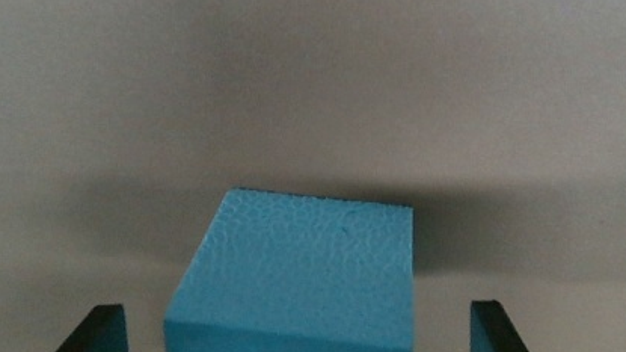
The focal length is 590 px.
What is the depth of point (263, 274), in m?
0.15
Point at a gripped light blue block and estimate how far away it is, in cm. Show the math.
Position in the image: (290, 316)
Edges: (165, 323), (412, 323)
Span in pixels = 412 − 165 = 247 px
Real span ≈ 5.8 cm
Depth = focal length × real span ÷ span in pixels = 590 × 5.8 ÷ 247 = 13.9 cm
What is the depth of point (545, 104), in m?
0.16
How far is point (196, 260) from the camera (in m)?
0.16
